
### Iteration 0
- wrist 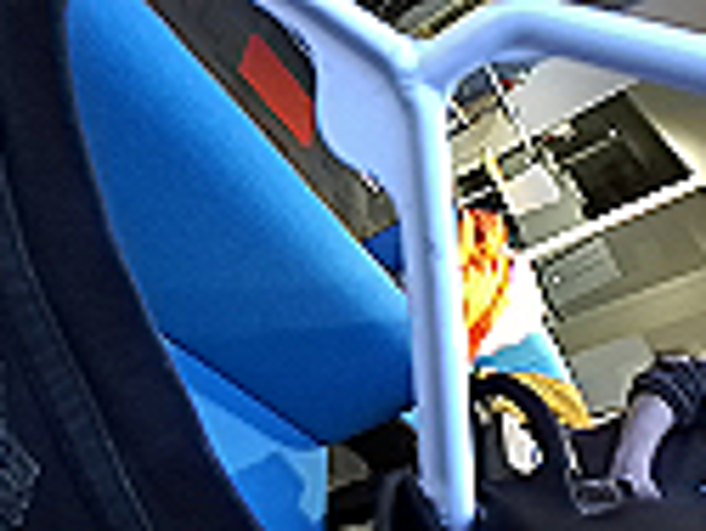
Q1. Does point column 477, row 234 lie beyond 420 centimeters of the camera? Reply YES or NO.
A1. NO.


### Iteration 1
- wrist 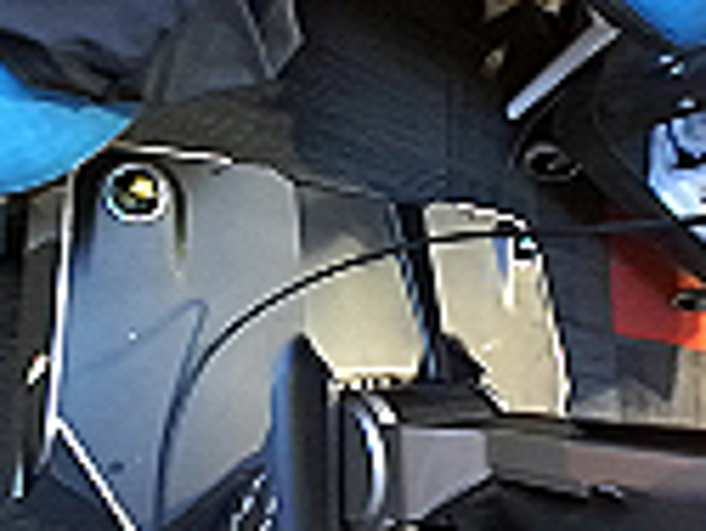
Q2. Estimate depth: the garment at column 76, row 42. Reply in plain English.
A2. 27.0 centimeters from the camera.

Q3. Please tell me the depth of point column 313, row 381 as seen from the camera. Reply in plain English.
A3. 49.7 centimeters, roughly.

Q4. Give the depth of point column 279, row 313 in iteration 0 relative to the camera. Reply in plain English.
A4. Point column 279, row 313 in iteration 0 sits about 83.7 centimeters away.

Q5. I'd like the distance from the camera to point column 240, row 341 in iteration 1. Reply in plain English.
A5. Approximately 48.1 centimeters.


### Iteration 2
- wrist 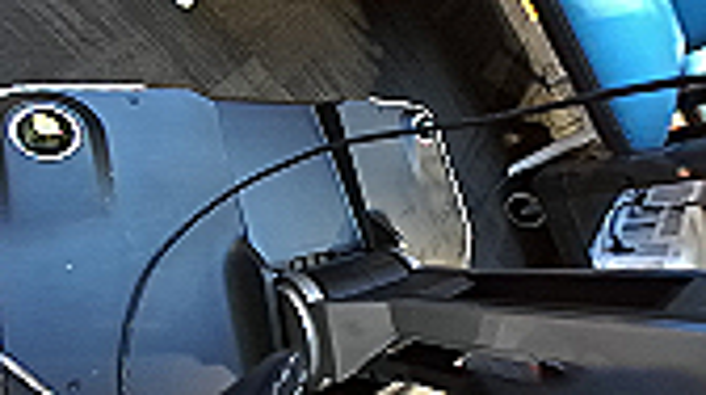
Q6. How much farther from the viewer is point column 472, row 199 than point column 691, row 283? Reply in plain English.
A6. Point column 472, row 199 is 104.5 centimeters farther back.

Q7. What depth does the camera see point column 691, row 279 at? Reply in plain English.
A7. Depth: 22.1 centimeters.

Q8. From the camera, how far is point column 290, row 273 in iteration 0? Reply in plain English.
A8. About 79.5 centimeters from the camera.


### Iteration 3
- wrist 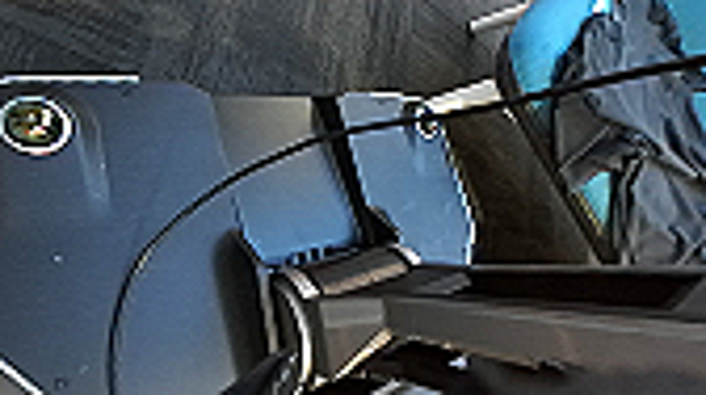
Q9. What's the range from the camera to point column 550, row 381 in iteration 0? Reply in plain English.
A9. Around 200.3 centimeters.

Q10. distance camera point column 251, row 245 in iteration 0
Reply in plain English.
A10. Roughly 75.4 centimeters from the viewpoint.

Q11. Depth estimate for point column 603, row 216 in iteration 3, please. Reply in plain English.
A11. Around 77.1 centimeters.

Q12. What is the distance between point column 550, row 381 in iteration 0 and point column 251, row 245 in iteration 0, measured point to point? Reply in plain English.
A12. Just about 162.8 centimeters.

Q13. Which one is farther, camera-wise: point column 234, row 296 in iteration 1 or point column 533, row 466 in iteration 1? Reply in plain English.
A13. Point column 234, row 296 in iteration 1, it's more distant.

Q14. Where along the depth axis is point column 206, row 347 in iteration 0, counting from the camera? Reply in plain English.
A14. About 85.7 centimeters from the camera.

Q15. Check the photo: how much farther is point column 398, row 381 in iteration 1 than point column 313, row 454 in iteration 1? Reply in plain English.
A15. I'd say 13.1 centimeters.

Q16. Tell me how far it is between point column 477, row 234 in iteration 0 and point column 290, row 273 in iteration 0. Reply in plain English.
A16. 112.0 centimeters or so.

